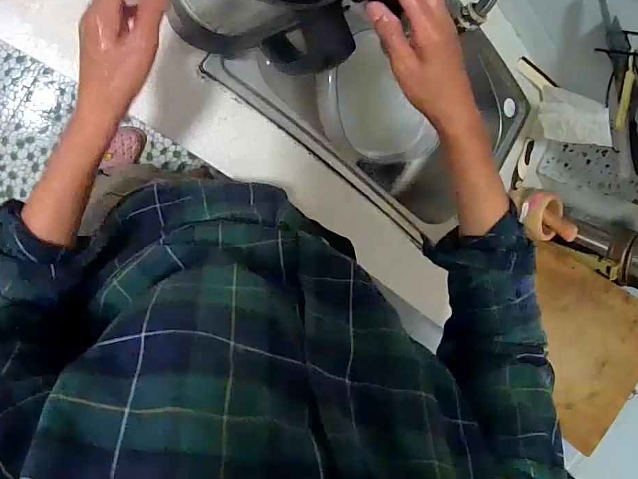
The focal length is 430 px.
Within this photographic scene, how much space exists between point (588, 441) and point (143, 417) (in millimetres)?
783

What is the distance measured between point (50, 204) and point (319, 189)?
42.5 centimetres

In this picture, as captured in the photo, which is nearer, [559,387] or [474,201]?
[474,201]

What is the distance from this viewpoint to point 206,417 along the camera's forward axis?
193 mm

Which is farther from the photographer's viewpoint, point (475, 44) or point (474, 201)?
point (475, 44)

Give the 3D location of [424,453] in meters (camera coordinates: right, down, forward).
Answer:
(0.067, 0.124, 0.225)

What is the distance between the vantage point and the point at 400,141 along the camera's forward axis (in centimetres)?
87.1

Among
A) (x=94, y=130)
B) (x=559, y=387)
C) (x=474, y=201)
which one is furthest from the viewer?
(x=559, y=387)

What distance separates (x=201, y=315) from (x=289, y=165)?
398 mm

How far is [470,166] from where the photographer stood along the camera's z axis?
32.8cm

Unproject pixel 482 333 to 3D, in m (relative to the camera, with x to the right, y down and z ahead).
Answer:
(0.159, 0.086, 0.381)

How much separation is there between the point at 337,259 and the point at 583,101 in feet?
1.741

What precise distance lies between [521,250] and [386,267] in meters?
0.388

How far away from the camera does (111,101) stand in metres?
0.257

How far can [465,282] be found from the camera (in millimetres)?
383

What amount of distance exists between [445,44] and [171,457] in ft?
1.044

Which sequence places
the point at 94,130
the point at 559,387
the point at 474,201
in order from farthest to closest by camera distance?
the point at 559,387 > the point at 474,201 > the point at 94,130

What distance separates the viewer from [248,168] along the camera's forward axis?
1.894 ft

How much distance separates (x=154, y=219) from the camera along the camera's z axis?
41.2cm

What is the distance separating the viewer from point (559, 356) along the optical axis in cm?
67.9

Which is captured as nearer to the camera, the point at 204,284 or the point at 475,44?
the point at 204,284

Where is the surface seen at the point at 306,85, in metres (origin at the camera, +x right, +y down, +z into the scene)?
(-0.016, -0.292, 0.774)

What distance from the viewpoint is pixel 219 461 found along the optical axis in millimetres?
177
